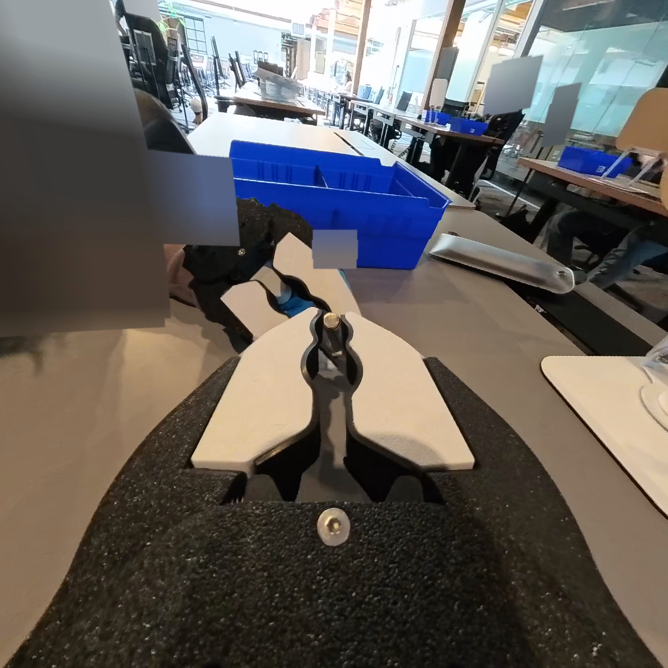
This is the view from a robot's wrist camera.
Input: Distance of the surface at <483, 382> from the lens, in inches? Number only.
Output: 10
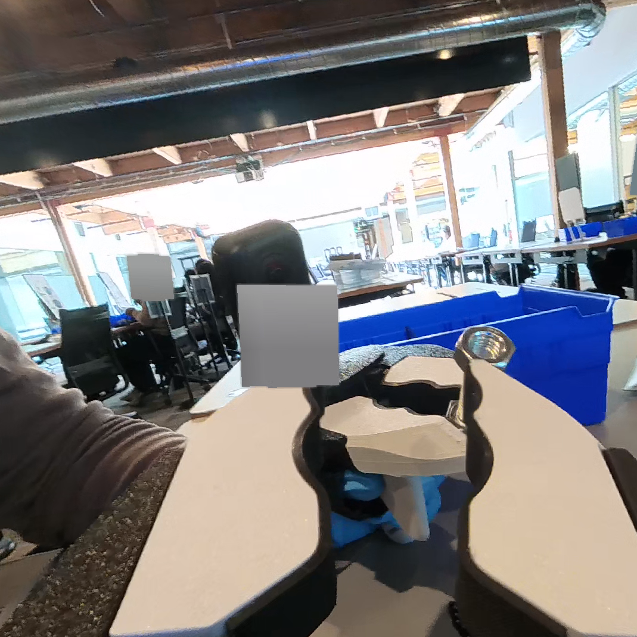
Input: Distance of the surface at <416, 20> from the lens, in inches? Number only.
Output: 186
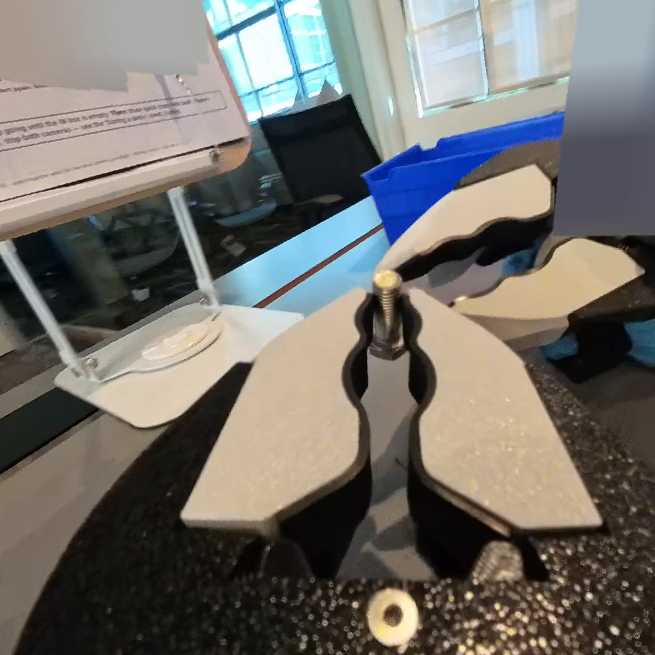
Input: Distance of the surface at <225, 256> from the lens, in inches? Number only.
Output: 152
